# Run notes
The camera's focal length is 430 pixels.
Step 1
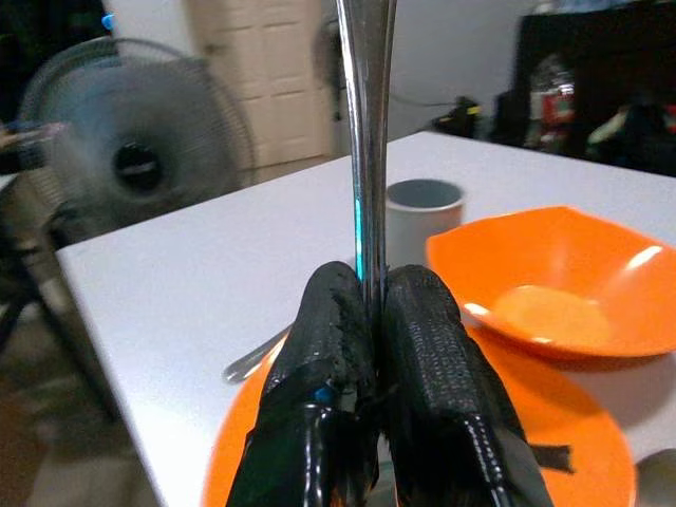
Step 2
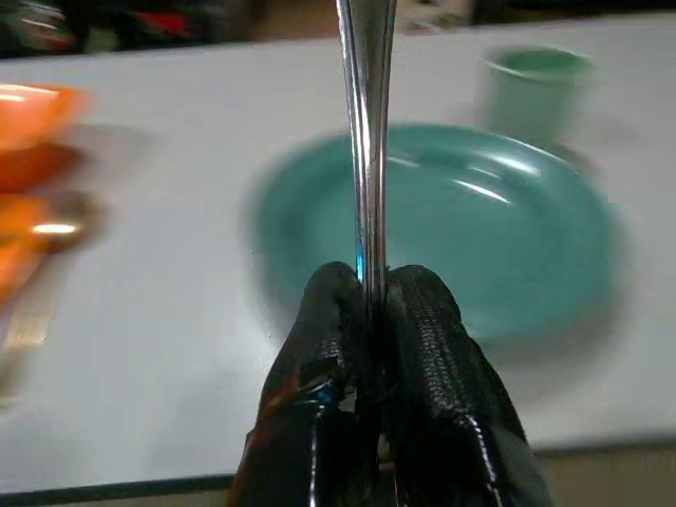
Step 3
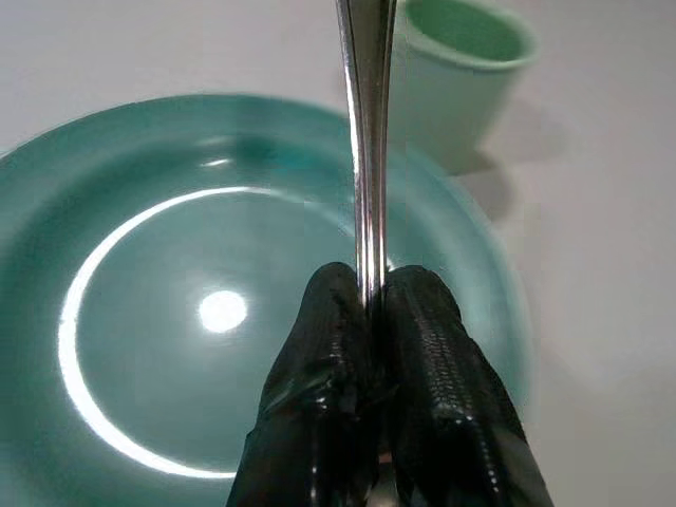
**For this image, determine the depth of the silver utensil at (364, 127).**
About 9.1 cm

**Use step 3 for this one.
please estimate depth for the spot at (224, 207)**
About 19.7 cm

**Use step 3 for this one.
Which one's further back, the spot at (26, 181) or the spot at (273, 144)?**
The spot at (273, 144)

